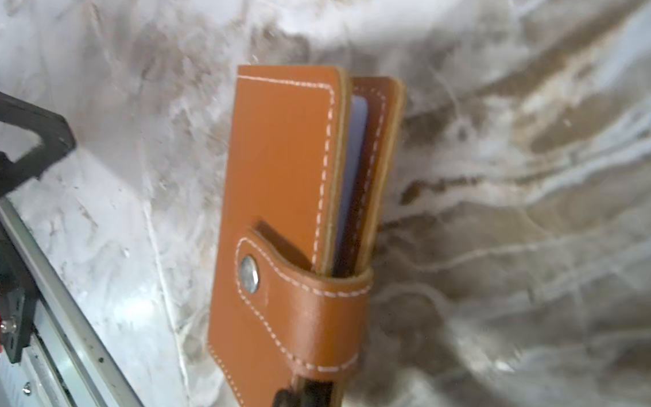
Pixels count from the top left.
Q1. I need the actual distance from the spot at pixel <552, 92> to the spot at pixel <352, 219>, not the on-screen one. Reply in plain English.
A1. approx 5.8 centimeters

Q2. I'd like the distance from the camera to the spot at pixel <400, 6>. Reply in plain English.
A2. Roughly 12.1 centimeters from the viewpoint.

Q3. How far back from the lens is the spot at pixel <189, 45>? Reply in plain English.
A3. The depth is 18.3 centimeters.

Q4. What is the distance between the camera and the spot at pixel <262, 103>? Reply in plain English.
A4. Looks like 11.2 centimeters.

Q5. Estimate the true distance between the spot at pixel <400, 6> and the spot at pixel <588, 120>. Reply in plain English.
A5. 6.1 centimeters

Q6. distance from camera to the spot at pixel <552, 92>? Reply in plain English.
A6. The depth is 9.8 centimeters.

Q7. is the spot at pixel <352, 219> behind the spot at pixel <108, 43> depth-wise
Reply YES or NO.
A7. NO.

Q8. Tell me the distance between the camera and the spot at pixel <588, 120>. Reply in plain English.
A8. Roughly 9.5 centimeters.

